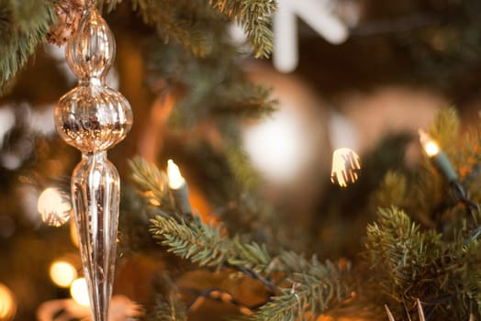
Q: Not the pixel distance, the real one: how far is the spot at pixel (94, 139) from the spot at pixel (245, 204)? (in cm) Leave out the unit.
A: 17.9
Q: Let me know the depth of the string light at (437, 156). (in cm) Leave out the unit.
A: 48.3
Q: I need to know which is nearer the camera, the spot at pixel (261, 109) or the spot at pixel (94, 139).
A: spot at pixel (94, 139)
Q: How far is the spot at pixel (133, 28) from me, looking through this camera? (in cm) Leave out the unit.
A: 58.1
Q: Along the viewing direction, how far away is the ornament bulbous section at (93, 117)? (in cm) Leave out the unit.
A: 42.2
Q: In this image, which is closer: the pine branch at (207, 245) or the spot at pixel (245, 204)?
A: pine branch at (207, 245)
